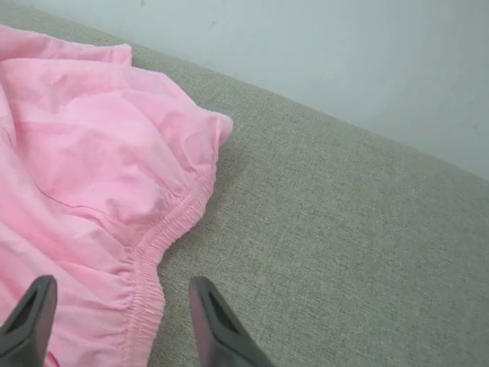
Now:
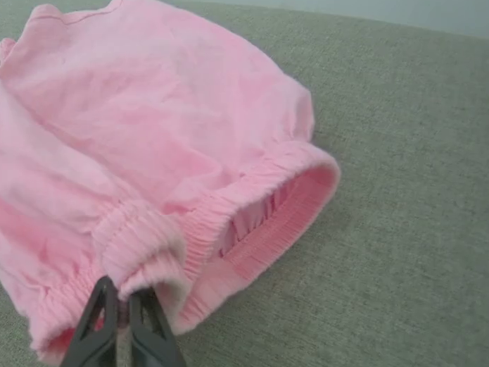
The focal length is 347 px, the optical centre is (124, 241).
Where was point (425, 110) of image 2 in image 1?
[316, 181]
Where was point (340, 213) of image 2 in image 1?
[253, 259]
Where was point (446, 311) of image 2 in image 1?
[325, 344]
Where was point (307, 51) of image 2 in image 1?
[232, 115]
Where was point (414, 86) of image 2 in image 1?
[309, 160]
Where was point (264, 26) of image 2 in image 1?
[198, 85]
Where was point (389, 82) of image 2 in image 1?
[291, 153]
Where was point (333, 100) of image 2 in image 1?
[250, 162]
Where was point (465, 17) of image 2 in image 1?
[345, 104]
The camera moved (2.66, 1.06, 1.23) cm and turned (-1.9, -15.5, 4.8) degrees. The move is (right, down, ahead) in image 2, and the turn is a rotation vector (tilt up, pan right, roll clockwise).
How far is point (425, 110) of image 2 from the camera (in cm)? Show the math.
Match in image 1: (316, 181)
Lens distortion: too large to triangulate
Depth by eye ≈ 21.2 cm
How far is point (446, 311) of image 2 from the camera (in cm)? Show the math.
Match in image 1: (325, 344)
Lens distortion: too large to triangulate
Depth by eye ≈ 15.2 cm
